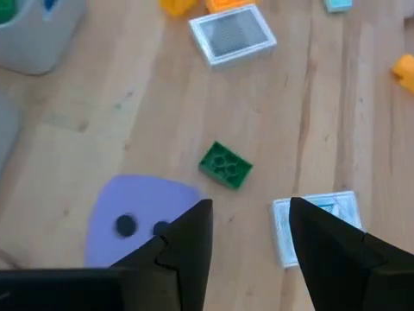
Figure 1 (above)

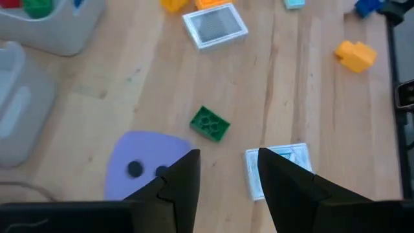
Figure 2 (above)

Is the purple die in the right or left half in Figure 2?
left
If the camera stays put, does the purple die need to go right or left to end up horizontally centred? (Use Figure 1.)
right
